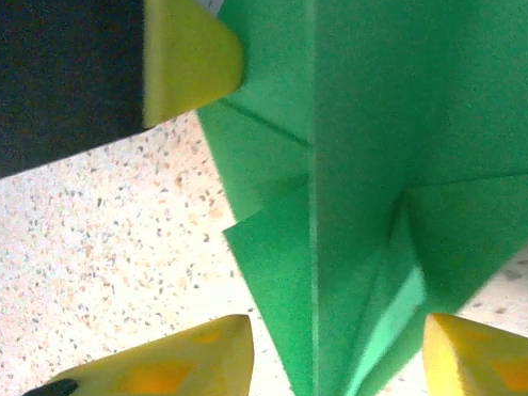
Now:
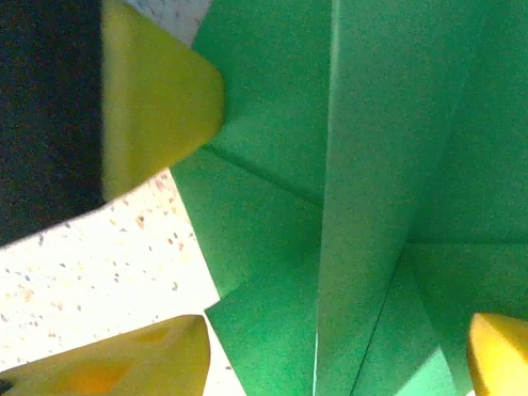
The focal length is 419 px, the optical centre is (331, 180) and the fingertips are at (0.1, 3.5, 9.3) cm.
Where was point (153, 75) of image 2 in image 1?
[182, 30]
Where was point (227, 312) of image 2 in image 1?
[244, 235]
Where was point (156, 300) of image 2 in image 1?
[191, 251]
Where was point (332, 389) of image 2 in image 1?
[335, 315]
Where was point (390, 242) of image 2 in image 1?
[382, 184]
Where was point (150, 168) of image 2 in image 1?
[180, 106]
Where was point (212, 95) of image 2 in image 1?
[231, 55]
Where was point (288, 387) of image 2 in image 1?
[298, 307]
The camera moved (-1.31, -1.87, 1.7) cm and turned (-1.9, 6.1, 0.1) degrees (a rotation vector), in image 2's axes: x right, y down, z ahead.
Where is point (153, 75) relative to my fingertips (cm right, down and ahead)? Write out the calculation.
Match in image 1: (182, 30)
Lens distortion: small
With the camera's turn undone = (182, 30) rotated by (1.9, -6.1, -0.1) degrees = (127, 7)
Parallax in y = 7 - 75 = -68 px
Pixels from centre = 7 - 180 = -173 px
Depth = (focal length * move down - pixels from centre * move ahead) / parallax = (419 * (-1.87) - (-173) * 1.7) / (-68) = (-783.53 - (-294.1)) / (-68) = -489.43 / (-68) = 7.2 cm
Right of the camera = (x - centre x) * depth / focal length = (153 - 331) * 7.2 / 419 = -3.1 cm
Down from the camera = (y - centre y) * depth / focal length = (75 - 180) * 7.2 / 419 = -1.8 cm
From the fingertips = (right, down, depth) - fingertips = (-3.1, -1.8, 7.2) - (0.1, 3.5, 9.3) = (-3.2, -5.3, -2.1) cm
Would the fingertips close on that exact spot? no
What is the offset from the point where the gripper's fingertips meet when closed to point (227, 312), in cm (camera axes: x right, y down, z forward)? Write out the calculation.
Match in image 1: (244, 235)
Lens distortion: small
With the camera's turn undone = (244, 235) rotated by (1.9, -6.1, -0.1) degrees = (197, 222)
Parallax in y = 222 - 312 = -90 px
Pixels from centre = 222 - 180 = 42 px
Depth = (focal length * move down - pixels from centre * move ahead) / parallax = (419 * (-1.87) - 42 * 1.7) / (-90) = (-783.53 - 71.4) / (-90) = -854.93 / (-90) = 9.5 cm
Right of the camera = (x - centre x) * depth / focal length = (227 - 331) * 9.5 / 419 = -2.4 cm
Down from the camera = (y - centre y) * depth / focal length = (312 - 180) * 9.5 / 419 = 3.0 cm
From the fingertips = (right, down, depth) - fingertips = (-2.4, 3.0, 9.5) - (0.1, 3.5, 9.3) = (-2.5, -0.5, 0.2) cm
Would the fingertips close on that exact spot? maybe
